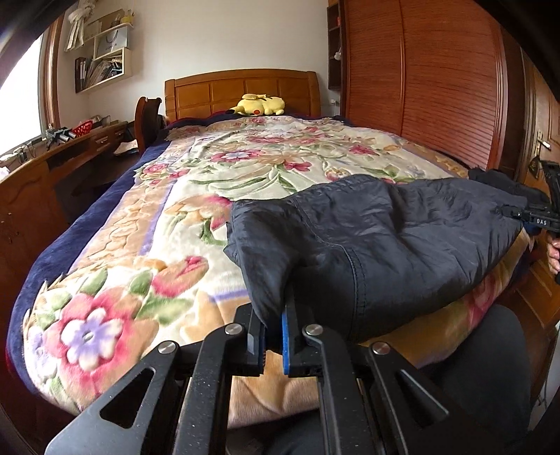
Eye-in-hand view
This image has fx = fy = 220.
(1) How far back from the lens is the floral blanket at (147,224)?
[1] 37 centimeters [2] 19 centimeters [3] 27 centimeters [4] 53 centimeters
Solution: [1]
(2) Does the surface at (102,207) lie beyond 23 centimeters of the camera?
[1] No [2] Yes
Solution: [2]
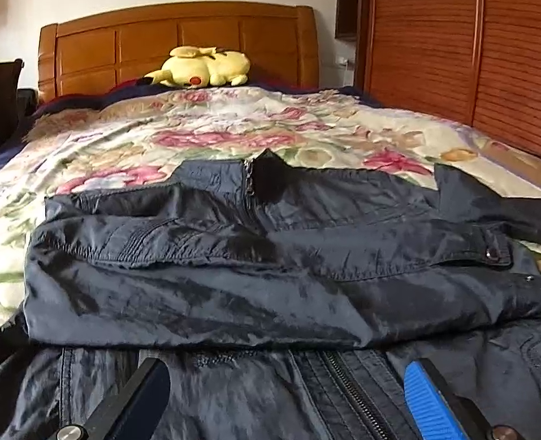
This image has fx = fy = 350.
(3) How far back from the lens is the black jacket at (295,301)?
[1] 25 centimeters [2] 12 centimeters [3] 17 centimeters [4] 8 centimeters
Solution: [1]
(4) Does the surface at (43,396) lie beyond 10 centimeters of the camera?
[1] No [2] Yes
Solution: [2]
